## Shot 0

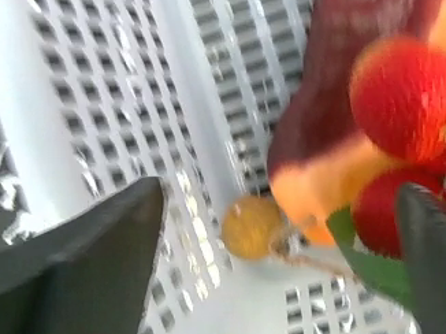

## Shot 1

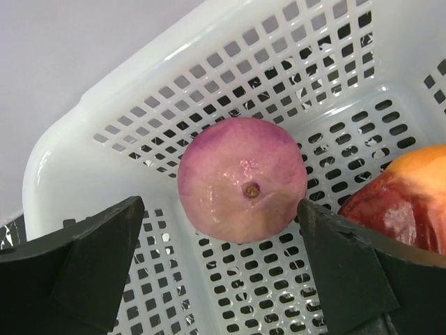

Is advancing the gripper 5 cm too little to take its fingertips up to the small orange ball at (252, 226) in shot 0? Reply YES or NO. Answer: NO
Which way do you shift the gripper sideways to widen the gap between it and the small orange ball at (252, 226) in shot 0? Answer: right
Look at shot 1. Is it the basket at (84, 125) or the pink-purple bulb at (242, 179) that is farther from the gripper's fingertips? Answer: the basket
